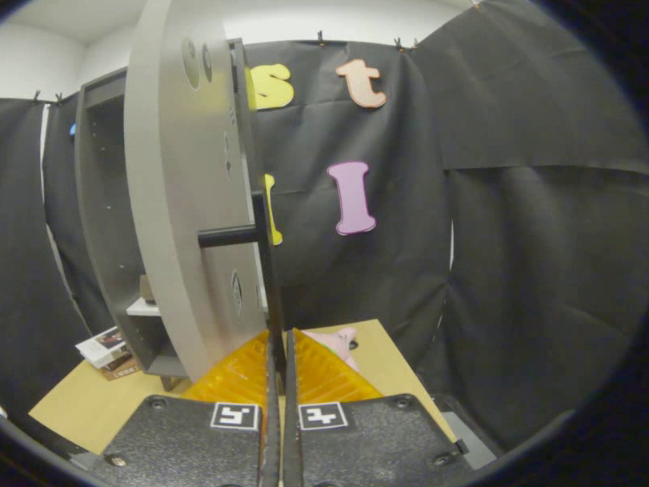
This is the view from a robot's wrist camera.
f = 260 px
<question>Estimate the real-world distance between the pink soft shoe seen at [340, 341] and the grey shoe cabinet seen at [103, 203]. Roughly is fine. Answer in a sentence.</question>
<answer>The real-world distance between the pink soft shoe seen at [340, 341] and the grey shoe cabinet seen at [103, 203] is approximately 74 centimetres.</answer>
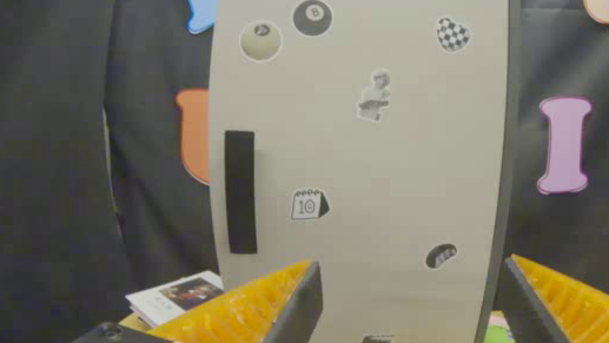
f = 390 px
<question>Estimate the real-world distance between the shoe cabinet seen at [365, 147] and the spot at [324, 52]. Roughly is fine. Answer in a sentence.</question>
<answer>The real-world distance between the shoe cabinet seen at [365, 147] and the spot at [324, 52] is approximately 12 centimetres.</answer>
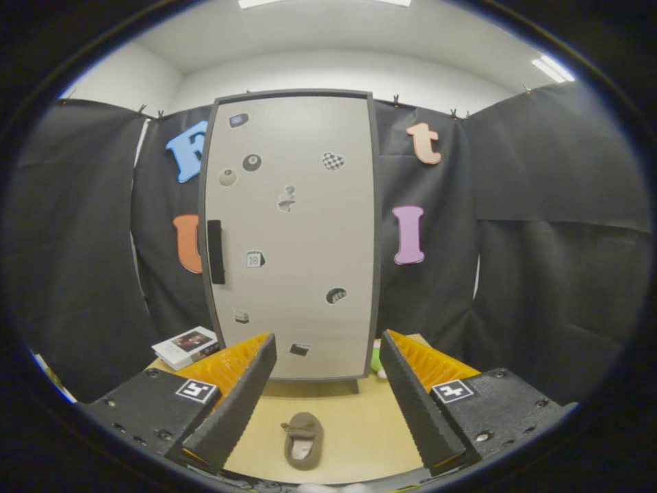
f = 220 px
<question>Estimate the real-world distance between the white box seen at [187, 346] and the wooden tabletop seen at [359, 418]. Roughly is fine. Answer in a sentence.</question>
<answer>The real-world distance between the white box seen at [187, 346] and the wooden tabletop seen at [359, 418] is approximately 65 centimetres.</answer>
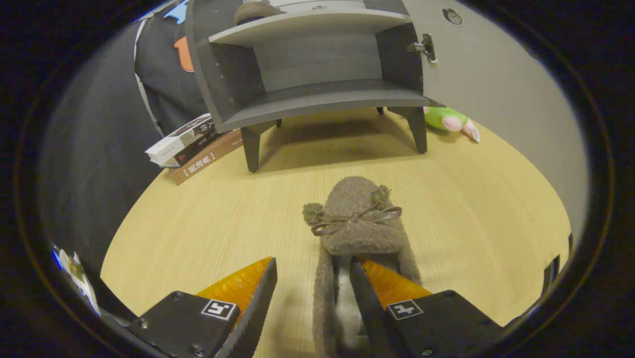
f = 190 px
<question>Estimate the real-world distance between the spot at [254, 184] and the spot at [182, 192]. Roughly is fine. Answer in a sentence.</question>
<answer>The real-world distance between the spot at [254, 184] and the spot at [182, 192] is approximately 20 centimetres.</answer>
